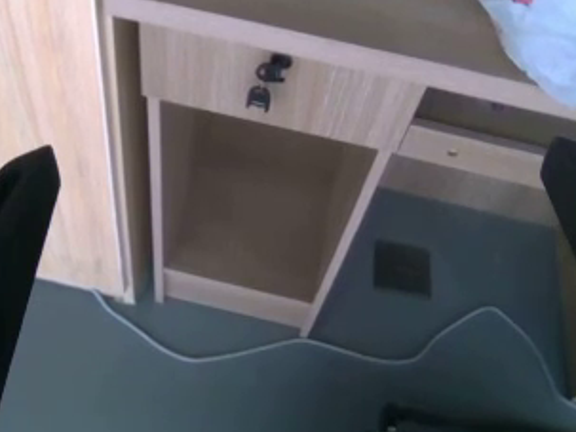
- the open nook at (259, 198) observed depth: 116.2 centimeters
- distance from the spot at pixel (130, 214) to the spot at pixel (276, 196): 35.8 centimeters
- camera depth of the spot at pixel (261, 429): 105.3 centimeters
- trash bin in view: 0
